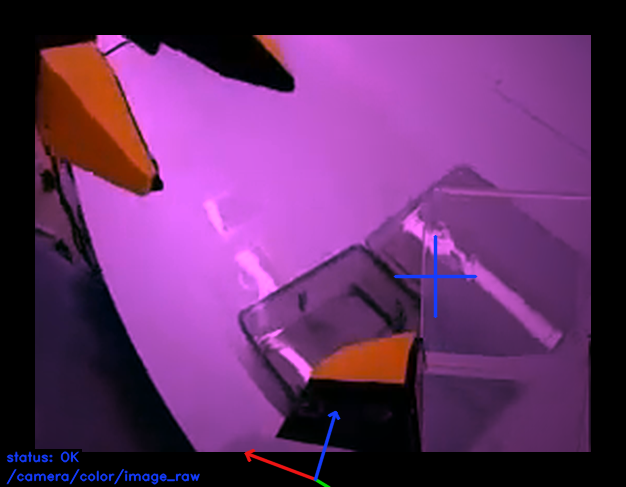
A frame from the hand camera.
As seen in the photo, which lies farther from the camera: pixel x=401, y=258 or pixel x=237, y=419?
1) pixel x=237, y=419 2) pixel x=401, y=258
2)

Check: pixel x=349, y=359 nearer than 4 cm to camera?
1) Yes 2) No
2)

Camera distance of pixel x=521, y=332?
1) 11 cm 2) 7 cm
1)

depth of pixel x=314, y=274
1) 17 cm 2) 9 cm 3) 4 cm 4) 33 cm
4)

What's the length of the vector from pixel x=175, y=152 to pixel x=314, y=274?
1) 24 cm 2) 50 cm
1)

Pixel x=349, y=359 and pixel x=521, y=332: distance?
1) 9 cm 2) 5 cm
2)

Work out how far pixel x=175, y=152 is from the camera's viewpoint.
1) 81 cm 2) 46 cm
2)

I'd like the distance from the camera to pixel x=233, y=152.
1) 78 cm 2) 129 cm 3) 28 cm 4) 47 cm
4)

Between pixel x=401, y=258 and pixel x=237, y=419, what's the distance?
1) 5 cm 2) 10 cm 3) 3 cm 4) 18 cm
4)

